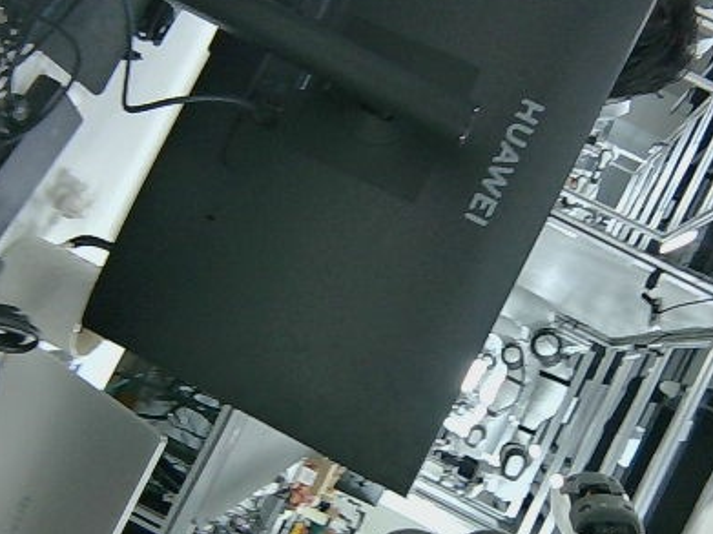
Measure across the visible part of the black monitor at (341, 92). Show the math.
True size ≈ 31.0 cm
Opposite edges: (225, 34), (553, 198)
Size in the image = √((553 − 225)² + (198 − 34)²) = 367 px
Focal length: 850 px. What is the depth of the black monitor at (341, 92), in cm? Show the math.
Depth = focal length × true size / size in the image = 850 × 31.0 / 367 = 71.8 cm
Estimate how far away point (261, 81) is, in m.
0.697
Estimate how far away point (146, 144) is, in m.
0.933
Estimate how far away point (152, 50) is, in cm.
84.1
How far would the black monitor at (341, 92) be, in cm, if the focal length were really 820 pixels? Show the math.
Depth = focal length × true size / size in the image = 820 × 31.0 / 367 = 69.3 cm
